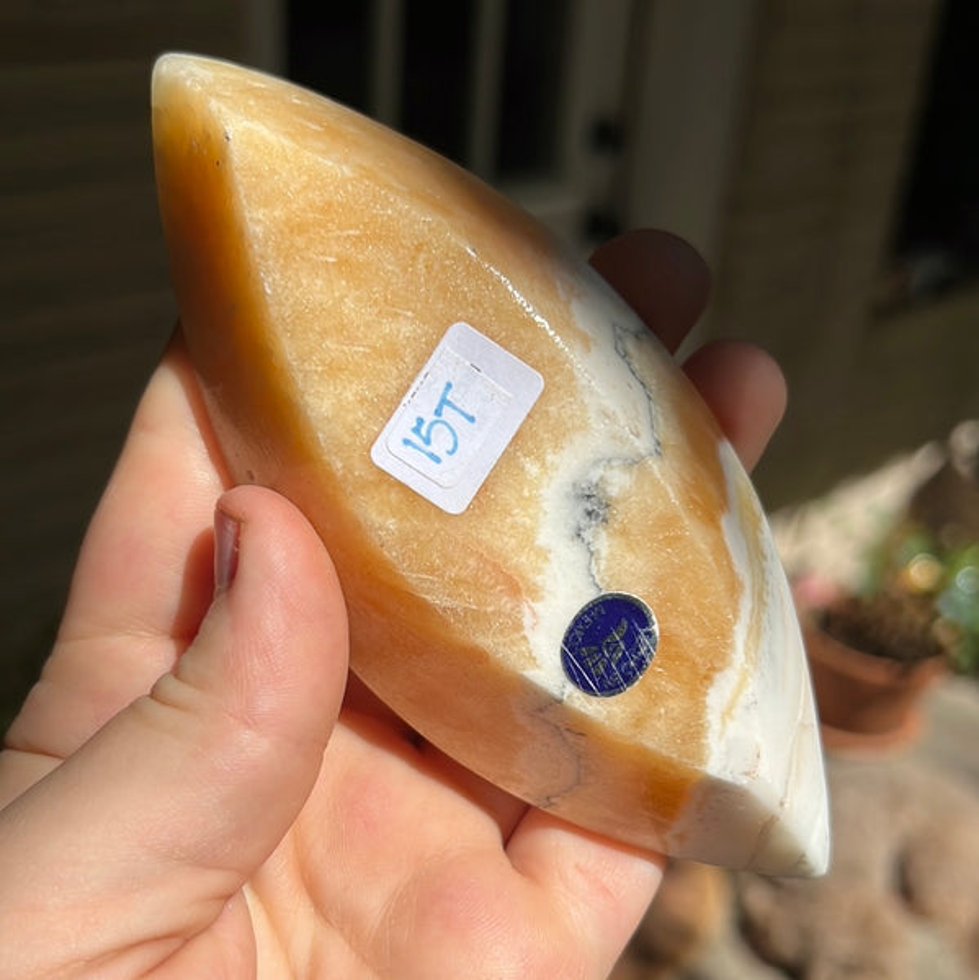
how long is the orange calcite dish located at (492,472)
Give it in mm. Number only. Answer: 157
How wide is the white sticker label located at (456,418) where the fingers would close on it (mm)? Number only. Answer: 17
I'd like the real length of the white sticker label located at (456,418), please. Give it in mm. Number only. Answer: 25
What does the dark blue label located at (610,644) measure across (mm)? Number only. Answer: 13
